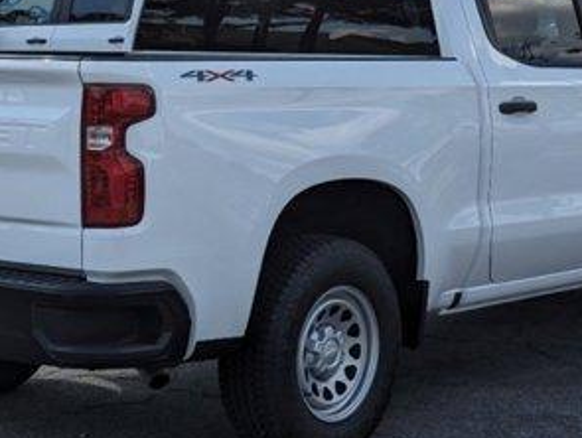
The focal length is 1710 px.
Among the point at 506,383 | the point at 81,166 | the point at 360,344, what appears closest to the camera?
the point at 81,166

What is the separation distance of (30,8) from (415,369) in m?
12.9

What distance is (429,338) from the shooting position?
852cm

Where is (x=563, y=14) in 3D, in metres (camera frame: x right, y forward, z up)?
(1.18, 7.37, 0.88)

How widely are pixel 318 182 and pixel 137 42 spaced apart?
2.00 meters

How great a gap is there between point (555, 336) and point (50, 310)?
3783mm

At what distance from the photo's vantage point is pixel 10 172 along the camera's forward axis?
18.1 ft

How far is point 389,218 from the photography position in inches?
256

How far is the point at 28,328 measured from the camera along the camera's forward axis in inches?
214

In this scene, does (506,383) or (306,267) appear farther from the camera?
(506,383)

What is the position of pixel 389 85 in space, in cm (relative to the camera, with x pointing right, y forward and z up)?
(36, 627, 49)

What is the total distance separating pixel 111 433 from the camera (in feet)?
21.8

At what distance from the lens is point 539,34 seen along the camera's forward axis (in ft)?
23.6

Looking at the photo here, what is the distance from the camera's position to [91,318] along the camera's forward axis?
537 cm

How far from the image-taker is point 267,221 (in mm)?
5780

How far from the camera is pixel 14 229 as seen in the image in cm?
553

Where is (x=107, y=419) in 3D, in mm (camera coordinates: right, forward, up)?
(-733, 6841, -799)

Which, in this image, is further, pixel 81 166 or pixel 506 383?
pixel 506 383

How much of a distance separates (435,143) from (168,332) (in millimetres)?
1507

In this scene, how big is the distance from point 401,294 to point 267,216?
104 cm

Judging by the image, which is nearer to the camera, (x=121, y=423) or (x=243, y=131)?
(x=243, y=131)

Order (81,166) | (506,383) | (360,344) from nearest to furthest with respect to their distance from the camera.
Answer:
(81,166)
(360,344)
(506,383)

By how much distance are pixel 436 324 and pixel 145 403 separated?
2.28 meters
